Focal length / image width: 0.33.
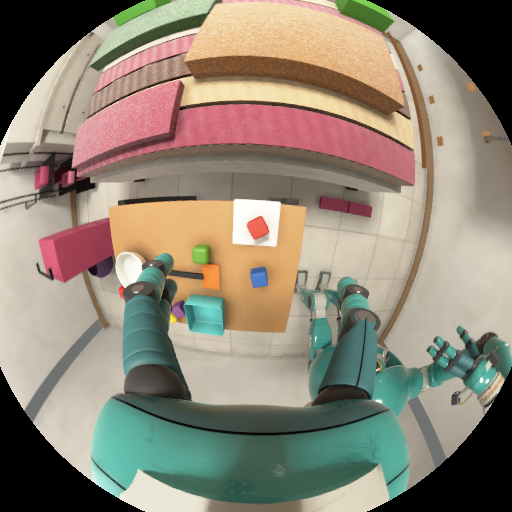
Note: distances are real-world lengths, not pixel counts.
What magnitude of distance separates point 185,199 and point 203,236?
2.095ft

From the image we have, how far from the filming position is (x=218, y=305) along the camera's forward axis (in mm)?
428

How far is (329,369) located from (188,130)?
611mm

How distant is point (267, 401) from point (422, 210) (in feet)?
7.598

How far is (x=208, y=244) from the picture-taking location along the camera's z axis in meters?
0.418

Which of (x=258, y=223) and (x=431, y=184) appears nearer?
(x=258, y=223)

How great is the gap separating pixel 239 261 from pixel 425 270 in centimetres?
174.9

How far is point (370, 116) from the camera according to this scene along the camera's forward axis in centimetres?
35.1

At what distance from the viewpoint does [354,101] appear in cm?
33.6

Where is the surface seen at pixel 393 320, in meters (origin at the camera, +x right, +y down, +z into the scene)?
(1.544, 0.724, 1.343)

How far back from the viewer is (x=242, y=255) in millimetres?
427

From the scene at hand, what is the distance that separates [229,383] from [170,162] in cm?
172.6

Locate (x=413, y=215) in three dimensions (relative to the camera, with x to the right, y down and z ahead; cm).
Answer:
(149.6, -38.5, 106.4)

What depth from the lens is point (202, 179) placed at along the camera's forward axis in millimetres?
1040

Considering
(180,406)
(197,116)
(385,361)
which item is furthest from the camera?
(385,361)

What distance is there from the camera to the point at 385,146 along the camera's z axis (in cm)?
38.7

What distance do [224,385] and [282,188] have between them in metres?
1.731

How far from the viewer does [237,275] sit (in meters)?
0.446

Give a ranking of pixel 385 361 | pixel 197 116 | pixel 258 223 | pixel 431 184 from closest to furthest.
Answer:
pixel 258 223
pixel 197 116
pixel 385 361
pixel 431 184

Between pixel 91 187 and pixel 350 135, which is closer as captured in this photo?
pixel 350 135

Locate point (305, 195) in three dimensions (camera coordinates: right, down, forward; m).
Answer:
(0.340, -0.416, 1.070)

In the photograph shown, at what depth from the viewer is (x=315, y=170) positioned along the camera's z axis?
0.583 metres
